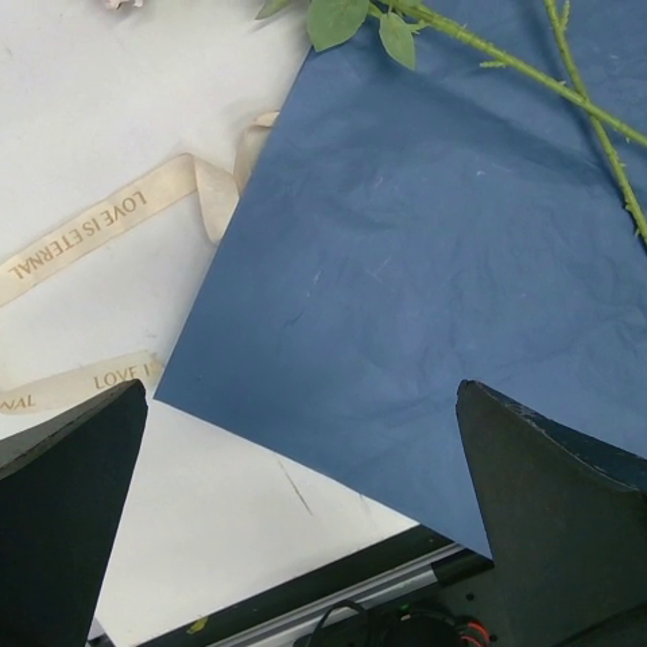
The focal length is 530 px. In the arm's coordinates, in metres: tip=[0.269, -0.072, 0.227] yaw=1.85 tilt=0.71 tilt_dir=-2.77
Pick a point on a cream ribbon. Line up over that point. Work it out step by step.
Cream ribbon: pixel (73, 243)
Spot straight below the gripper: (322, 316)
Error right in the picture ≈ -0.172 m
Error up in the picture ≈ 0.049 m
Picture right, in the arm's axes = (cos(yaw), sin(yaw)) = (cos(1.85), sin(1.85)) = (-0.276, 0.961)
Picture up, in the arm's axes = (-sin(yaw), cos(yaw)) = (-0.961, -0.276)
Move = error right · picture right + error up · picture up = -0.172 · (-0.276, 0.961) + 0.049 · (-0.961, -0.276) = (0.000, -0.179) m
Target = tip + move = (0.269, -0.072) + (0.000, -0.179) = (0.269, -0.251) m
Length of the move = √(0.000² + (-0.179)²) = 0.179 m
Lined up already (within 0.02 m)? 0.179 ≥ 0.02, so no
